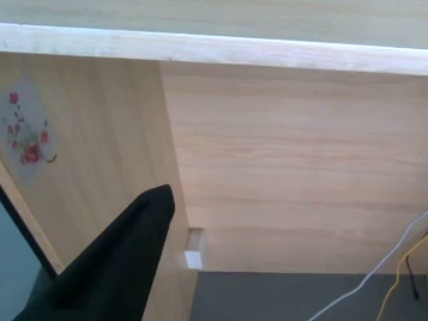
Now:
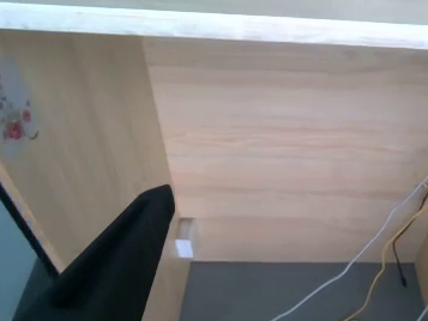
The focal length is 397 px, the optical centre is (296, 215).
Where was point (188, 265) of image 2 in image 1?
[197, 275]
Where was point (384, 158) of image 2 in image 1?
[401, 171]
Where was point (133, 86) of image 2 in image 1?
[148, 97]
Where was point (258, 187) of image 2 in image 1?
[271, 198]
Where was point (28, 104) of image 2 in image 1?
[46, 125]
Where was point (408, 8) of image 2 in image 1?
out of view
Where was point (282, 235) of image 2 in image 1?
[293, 246]
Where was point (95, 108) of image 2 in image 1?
[112, 123]
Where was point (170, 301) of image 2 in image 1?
[180, 314]
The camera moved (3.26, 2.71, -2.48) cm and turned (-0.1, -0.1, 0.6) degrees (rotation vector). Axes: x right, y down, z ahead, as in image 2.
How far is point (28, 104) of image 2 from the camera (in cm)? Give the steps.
In image 1: (46, 125)
Lens distortion: small
With the camera's turn undone = (46, 125) rotated by (0.1, 0.1, -0.6) degrees = (46, 127)
Disparity in y = 127 - 104 = 23 px
Pixels from centre = 127 - 215 = -88 px
Depth = (focal length · move down - pixels from centre · move ahead) / disparity = (397 · 2.71 - (-88) · (-2.48)) / 23 = (1075.87 - 218.24) / 23 = 857.63 / 23 = 37.3 cm
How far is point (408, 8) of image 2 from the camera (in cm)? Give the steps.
In image 1: out of view, so can't triangulate
Depth ≈ 27.7 cm
